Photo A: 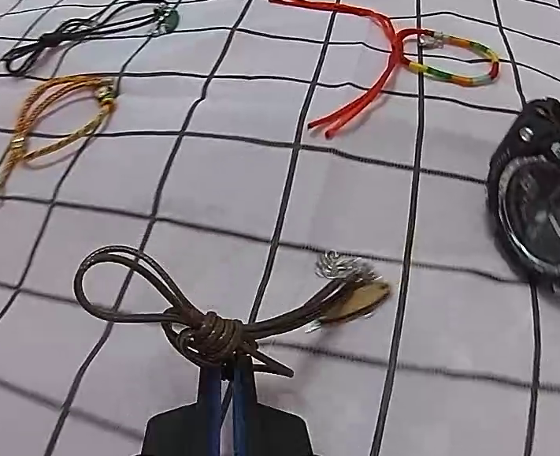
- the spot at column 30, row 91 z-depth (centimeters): 22.7
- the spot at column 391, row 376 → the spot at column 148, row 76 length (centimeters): 17.3
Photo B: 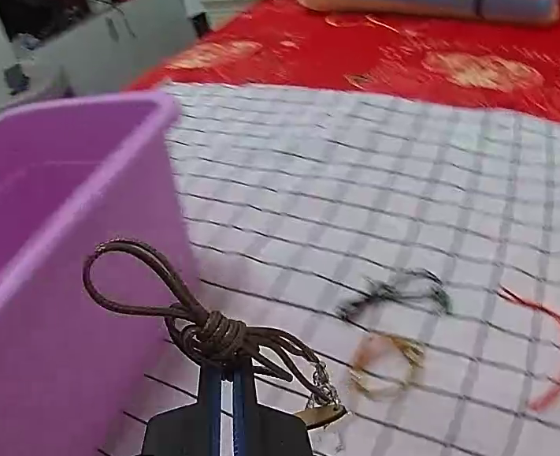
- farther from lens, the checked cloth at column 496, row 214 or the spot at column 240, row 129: spot at column 240, row 129
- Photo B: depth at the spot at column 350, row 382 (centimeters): 36.4
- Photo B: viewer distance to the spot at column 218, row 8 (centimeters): 181.4
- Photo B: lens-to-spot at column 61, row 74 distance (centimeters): 141.9
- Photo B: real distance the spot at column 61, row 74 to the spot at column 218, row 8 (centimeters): 72.2
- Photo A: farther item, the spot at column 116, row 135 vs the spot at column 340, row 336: spot at column 116, row 135
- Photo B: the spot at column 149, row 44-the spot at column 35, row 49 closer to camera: spot at column 35, row 49
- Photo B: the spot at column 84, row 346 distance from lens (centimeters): 30.5
